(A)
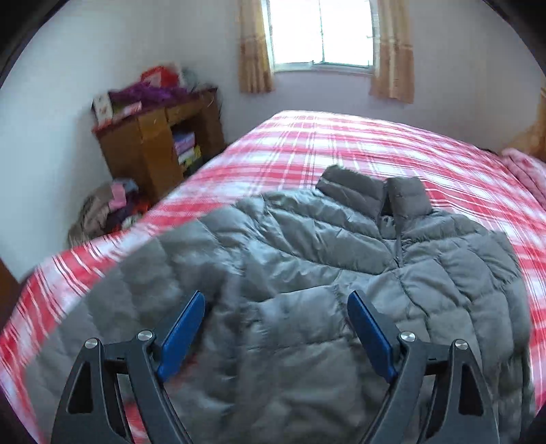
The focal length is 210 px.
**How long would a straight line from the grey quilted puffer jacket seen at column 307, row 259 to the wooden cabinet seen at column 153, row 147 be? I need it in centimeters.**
144.9 cm

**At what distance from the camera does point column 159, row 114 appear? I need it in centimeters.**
115.9 cm

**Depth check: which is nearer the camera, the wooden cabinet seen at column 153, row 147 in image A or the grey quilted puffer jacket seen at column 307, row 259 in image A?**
The grey quilted puffer jacket

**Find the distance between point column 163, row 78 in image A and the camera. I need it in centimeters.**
133.4 cm

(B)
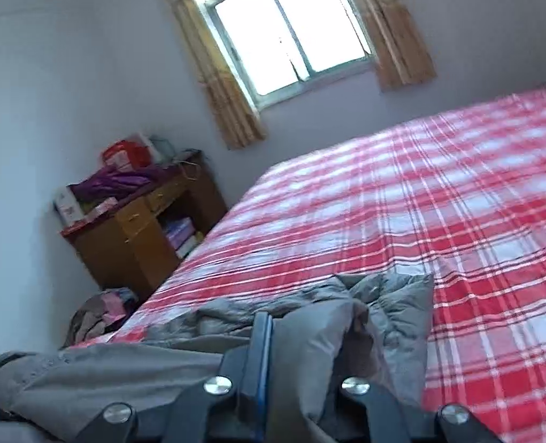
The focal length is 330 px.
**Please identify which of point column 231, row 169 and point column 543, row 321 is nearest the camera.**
Point column 543, row 321

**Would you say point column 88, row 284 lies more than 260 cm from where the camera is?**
No

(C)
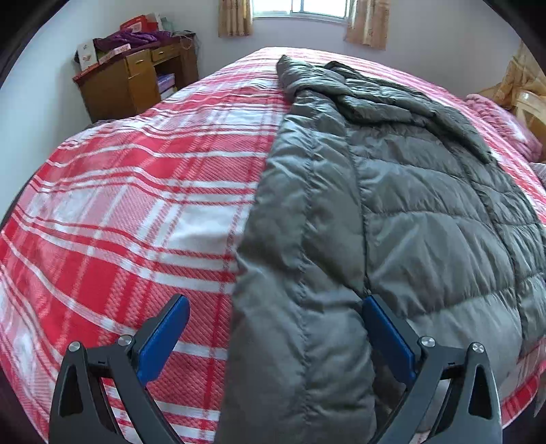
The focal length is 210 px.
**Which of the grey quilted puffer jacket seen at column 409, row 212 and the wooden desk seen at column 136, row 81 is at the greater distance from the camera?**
The wooden desk

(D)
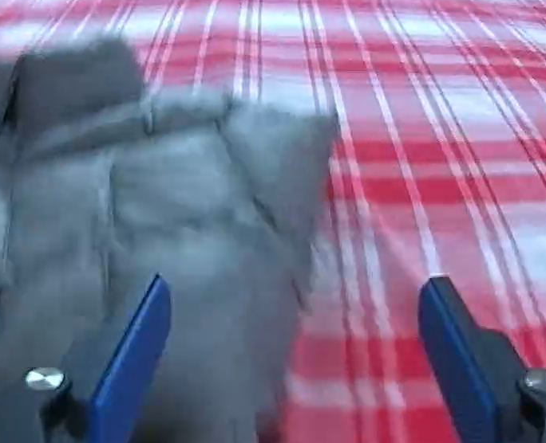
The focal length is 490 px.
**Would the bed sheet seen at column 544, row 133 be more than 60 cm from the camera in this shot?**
No

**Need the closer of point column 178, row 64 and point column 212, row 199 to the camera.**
Point column 212, row 199

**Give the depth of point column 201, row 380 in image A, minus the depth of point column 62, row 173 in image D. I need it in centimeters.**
-15.4 cm

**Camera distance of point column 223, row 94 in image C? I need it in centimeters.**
29.1 cm

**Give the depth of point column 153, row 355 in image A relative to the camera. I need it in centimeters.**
6.3 cm

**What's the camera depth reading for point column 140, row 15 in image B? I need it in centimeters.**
227.4 cm

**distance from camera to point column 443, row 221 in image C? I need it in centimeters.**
13.2 cm

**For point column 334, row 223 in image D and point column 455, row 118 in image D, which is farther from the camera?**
Point column 455, row 118 in image D

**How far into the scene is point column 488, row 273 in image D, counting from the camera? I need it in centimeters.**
26.7 cm

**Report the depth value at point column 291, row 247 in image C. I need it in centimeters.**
11.2 cm

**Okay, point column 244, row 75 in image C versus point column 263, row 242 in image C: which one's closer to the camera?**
Point column 263, row 242 in image C

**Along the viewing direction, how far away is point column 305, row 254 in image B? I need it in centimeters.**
68.4 cm

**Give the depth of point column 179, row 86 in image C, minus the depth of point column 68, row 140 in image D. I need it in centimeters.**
122.9 cm

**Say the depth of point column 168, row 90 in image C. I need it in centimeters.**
139.1 cm

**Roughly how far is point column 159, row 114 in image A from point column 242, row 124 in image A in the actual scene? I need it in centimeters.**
99.7 cm

